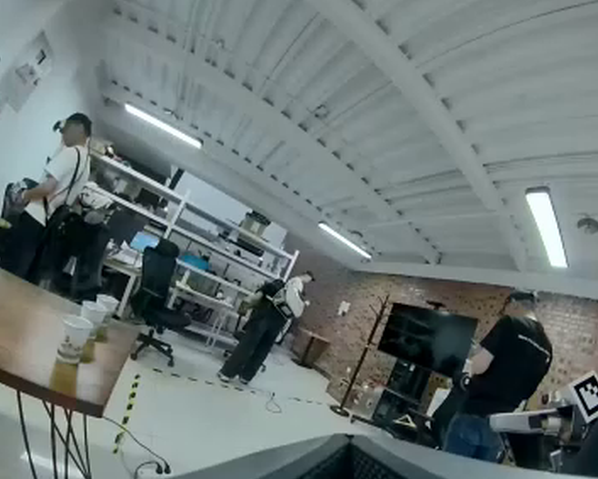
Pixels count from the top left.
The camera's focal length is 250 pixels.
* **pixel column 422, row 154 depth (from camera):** 2.40 m
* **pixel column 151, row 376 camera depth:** 1.90 m
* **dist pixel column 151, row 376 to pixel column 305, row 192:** 3.48 m
